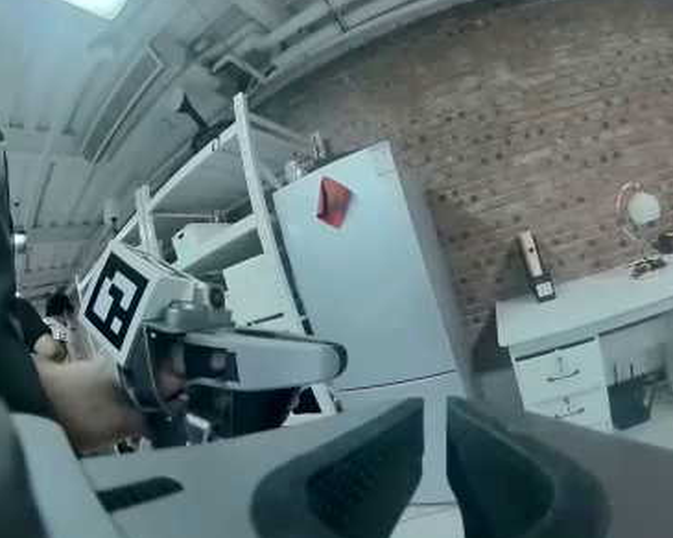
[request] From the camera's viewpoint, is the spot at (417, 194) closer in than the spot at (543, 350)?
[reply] no
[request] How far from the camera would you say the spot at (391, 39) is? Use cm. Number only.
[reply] 142.0
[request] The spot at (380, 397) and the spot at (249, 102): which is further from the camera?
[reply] spot at (249, 102)
